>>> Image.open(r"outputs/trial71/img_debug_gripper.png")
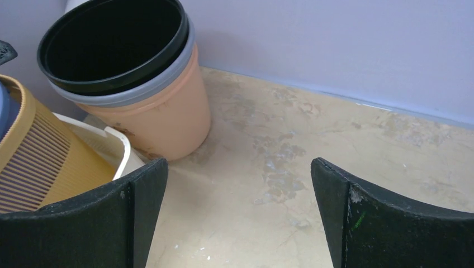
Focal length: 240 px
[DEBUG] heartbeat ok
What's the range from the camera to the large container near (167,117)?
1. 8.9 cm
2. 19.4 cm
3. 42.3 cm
3
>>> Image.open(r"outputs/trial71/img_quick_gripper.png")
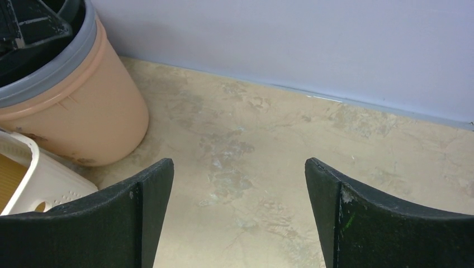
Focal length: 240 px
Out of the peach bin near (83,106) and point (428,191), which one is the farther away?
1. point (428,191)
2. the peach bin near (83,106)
1
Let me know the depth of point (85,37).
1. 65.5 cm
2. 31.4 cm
2
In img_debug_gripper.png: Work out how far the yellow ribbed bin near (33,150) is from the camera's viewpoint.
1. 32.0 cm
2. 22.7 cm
1
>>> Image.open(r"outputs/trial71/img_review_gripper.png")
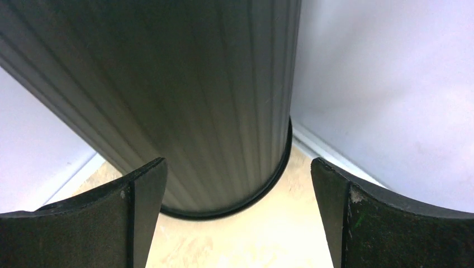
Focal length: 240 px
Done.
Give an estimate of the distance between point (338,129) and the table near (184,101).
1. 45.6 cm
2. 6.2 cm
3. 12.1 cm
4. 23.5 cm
4
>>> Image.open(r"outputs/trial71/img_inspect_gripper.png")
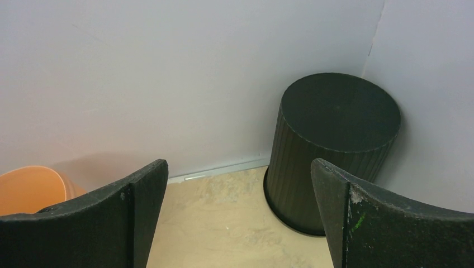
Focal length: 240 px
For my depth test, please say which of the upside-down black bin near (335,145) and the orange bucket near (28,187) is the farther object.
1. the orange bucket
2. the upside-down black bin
1
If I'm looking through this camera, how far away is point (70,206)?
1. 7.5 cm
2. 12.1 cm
1
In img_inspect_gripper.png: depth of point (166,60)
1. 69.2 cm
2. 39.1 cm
2
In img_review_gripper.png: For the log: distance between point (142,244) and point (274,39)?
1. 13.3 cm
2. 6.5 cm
1
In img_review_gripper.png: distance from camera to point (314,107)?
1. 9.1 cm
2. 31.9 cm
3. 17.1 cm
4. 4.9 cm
2
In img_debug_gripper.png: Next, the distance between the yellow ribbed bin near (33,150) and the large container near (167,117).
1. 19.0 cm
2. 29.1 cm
1
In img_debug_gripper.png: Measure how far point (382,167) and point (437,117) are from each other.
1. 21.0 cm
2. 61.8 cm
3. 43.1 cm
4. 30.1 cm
1
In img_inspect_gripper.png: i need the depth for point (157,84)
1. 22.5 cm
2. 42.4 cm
2
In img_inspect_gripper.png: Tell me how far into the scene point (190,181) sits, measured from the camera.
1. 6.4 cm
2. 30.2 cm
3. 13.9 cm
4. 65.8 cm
4
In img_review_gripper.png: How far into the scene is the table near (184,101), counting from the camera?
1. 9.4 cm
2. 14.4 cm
2
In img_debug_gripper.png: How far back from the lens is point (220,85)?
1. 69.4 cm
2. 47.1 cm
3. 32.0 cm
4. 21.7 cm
1
